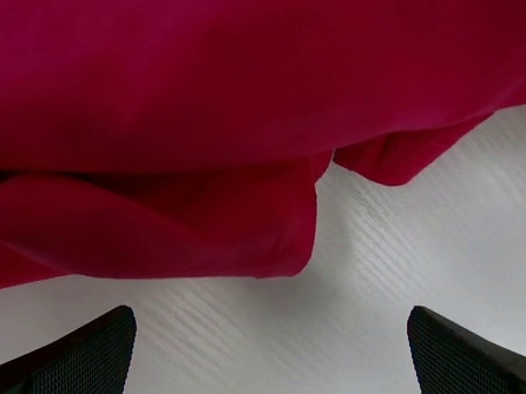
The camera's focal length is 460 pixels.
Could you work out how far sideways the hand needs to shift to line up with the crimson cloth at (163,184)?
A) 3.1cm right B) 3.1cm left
B) 3.1cm left
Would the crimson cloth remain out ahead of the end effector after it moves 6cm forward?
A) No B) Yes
A) No
